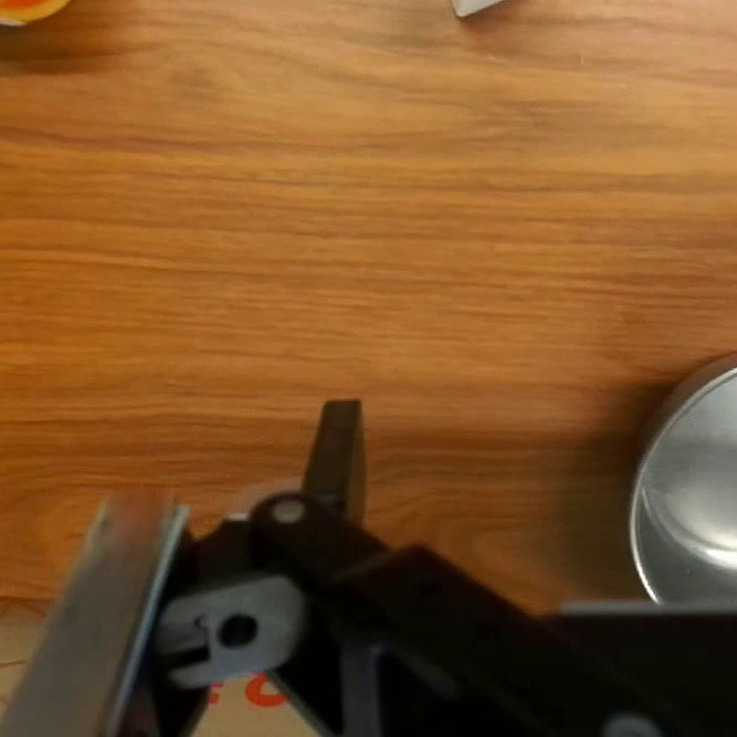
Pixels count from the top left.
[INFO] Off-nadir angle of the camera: 18 deg
